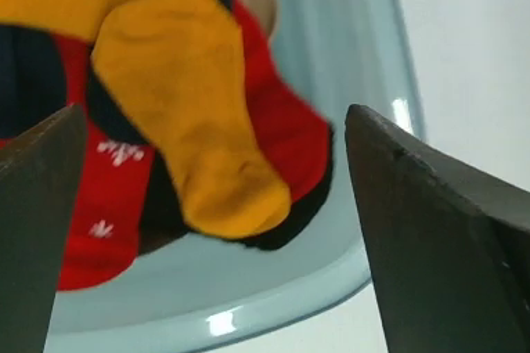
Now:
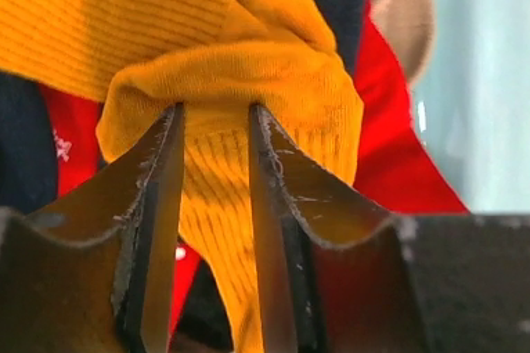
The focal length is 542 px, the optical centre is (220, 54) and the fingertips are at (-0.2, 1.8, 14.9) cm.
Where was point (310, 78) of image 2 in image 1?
[206, 19]
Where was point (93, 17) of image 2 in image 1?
out of view
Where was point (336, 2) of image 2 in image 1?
out of view
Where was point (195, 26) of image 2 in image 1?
out of view
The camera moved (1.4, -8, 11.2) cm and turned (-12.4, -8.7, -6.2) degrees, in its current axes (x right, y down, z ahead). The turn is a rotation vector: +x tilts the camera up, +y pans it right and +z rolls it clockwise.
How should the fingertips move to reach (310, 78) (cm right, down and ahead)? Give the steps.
Same point in image 1: (206, 19)
Lens distortion: small
With the camera's turn undone = (206, 19) rotated by (12.4, 8.7, 6.2) degrees = (301, -100)
Parallax in y = -100 - 78 = -178 px
Pixels from centre = -100 - 54 = -154 px
Depth = (focal length * move down - pixels from centre * move ahead) / parallax = (542 * (-8) - (-154) * 11.2) / (-178) = (-4336 - (-1724.8)) / (-178) = -2611.2 / (-178) = 14.7 cm
Right of the camera = (x - centre x) * depth / focal length = (310 - 220) * 14.7 / 542 = 2.4 cm
Down from the camera = (y - centre y) * depth / focal length = (78 - 54) * 14.7 / 542 = 0.7 cm
From the fingertips = (right, down, depth) - fingertips = (2.4, 0.7, 14.7) - (-0.2, 1.8, 14.9) = (2.6, -1.1, -0.2) cm
Between the fingers? maybe
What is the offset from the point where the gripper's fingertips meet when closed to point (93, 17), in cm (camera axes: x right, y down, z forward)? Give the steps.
Same point in image 1: out of view, so can't triangulate
Estimated depth: about 13.6 cm
Right of the camera = (x - centre x) * depth / focal length = (93 - 220) * 13.6 / 542 = -3.2 cm
Down from the camera = (y - centre y) * depth / focal length = (17 - 54) * 13.6 / 542 = -0.9 cm
From the fingertips = (right, down, depth) - fingertips = (-3.2, -0.9, 13.6) - (-0.2, 1.8, 14.9) = (-3.0, -2.7, -1.3) cm
Between the fingers? no
